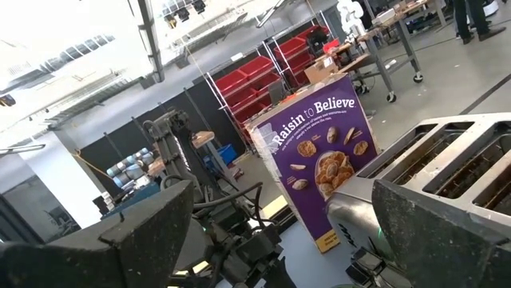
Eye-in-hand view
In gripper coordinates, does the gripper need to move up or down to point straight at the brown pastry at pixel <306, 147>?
Move down.
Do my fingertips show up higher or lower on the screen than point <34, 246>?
In the camera image, the fingertips appear higher than point <34, 246>.
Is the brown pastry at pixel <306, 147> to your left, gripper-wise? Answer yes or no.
No
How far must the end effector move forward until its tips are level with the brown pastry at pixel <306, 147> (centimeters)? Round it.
It's 33 cm.
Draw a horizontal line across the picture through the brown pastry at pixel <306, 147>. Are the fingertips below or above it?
The fingertips appear below the brown pastry at pixel <306, 147> in the picture.
